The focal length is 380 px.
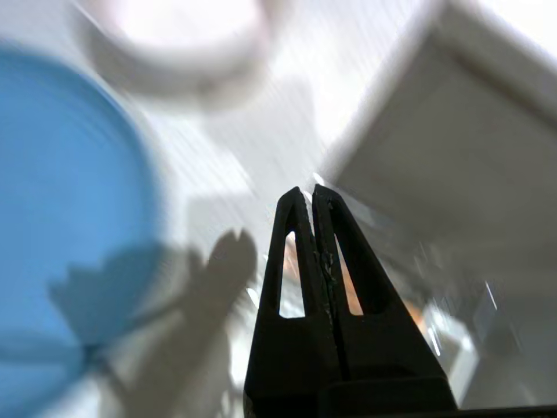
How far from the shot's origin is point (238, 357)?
215 mm

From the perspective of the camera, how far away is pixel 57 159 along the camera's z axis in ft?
0.702

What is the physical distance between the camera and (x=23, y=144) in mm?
215

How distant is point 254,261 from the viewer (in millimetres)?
224

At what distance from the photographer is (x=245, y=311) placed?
0.717 ft

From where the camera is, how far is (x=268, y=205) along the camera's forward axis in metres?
0.230
